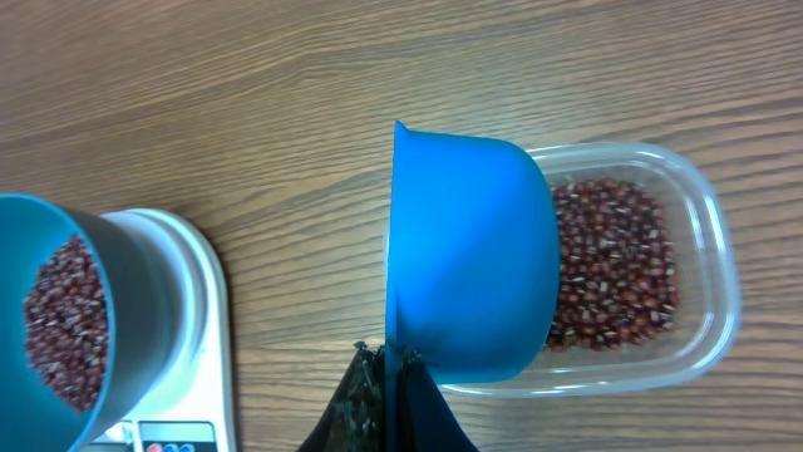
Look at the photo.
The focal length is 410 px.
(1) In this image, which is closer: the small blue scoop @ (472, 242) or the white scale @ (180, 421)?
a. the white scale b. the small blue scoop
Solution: b
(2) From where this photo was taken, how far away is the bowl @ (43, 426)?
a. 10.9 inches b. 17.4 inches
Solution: a
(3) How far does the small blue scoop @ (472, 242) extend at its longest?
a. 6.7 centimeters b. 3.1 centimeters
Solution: a
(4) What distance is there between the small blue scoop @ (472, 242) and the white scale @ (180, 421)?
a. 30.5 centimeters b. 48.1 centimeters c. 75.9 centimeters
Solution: a
